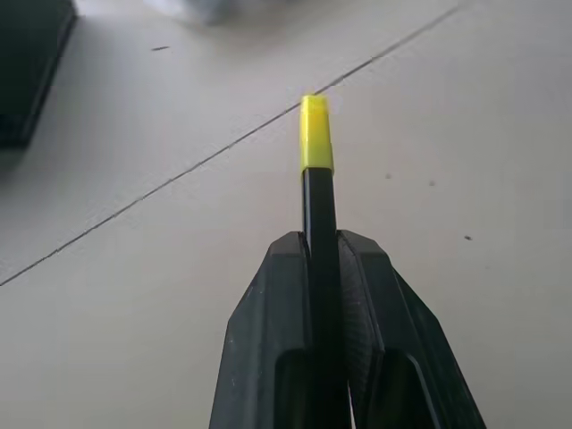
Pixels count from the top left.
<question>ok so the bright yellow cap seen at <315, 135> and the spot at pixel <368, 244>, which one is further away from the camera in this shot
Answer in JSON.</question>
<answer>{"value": "bright yellow cap seen at <315, 135>"}</answer>
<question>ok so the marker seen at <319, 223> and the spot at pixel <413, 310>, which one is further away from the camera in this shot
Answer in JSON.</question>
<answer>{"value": "marker seen at <319, 223>"}</answer>
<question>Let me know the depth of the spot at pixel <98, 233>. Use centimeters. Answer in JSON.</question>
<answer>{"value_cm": 18.2}</answer>
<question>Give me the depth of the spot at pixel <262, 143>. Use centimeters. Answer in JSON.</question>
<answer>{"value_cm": 21.3}</answer>
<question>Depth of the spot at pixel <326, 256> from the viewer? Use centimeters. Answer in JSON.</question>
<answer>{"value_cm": 8.5}</answer>
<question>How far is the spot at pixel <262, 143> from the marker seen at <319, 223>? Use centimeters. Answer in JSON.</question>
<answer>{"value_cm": 13.2}</answer>
